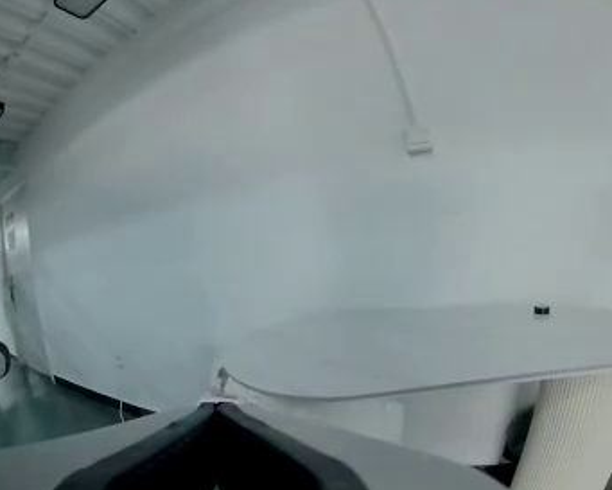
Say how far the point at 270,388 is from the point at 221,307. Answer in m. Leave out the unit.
0.762
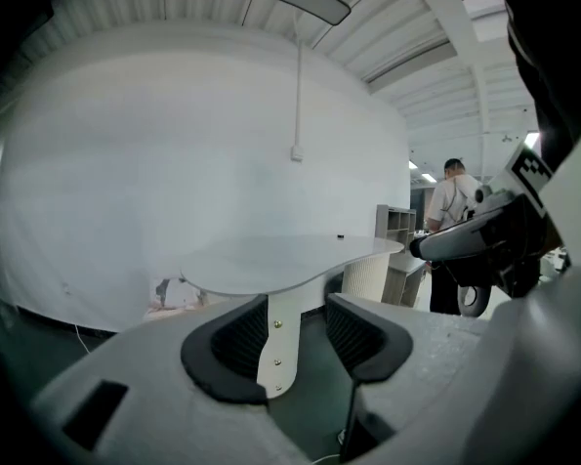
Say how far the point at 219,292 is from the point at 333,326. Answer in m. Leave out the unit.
0.305
